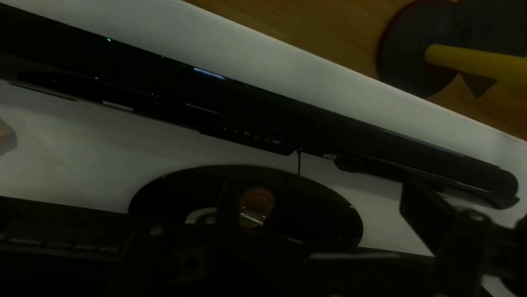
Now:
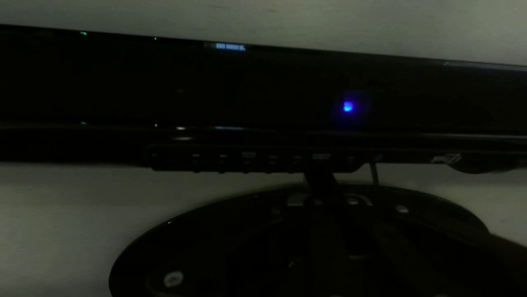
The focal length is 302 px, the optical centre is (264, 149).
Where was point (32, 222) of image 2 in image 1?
[100, 154]
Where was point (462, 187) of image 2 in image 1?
[351, 189]
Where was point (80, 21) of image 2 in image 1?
[175, 54]
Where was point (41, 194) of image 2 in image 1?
[114, 138]
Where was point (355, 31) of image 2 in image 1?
[305, 91]
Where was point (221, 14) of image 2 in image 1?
[243, 68]
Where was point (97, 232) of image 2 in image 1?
[135, 169]
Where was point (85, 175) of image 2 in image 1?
[143, 132]
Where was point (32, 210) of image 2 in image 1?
[104, 146]
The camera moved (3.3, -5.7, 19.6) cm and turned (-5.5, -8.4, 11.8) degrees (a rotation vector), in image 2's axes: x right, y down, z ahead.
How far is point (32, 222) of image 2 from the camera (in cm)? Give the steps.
In image 1: (100, 154)
Lens distortion: small
Without the rotation = (100, 154) rotated by (5.5, 8.4, -11.8) degrees = (155, 153)
Shift in x = 155 - 32 = 123 px
Pixels from centre = 155 - 264 = -109 px
Depth = (focal length * move right - pixels from centre * move ahead) / shift = (302 * 3.3 - (-109) * 19.6) / 123 = (996.6 - (-2136.4)) / 123 = 3133 / 123 = 25.5 cm
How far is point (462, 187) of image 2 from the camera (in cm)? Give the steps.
In image 1: (351, 189)
Lens distortion: small
Without the rotation = (351, 189) rotated by (5.5, 8.4, -11.8) degrees = (404, 137)
Shift in x = 404 - 462 = -58 px
Pixels from centre = 404 - 264 = 140 px
Depth = (focal length * move right - pixels from centre * move ahead) / shift = (302 * 3.3 - 140 * 19.6) / (-58) = (996.6 - 2744) / (-58) = -1747.4 / (-58) = 30.1 cm
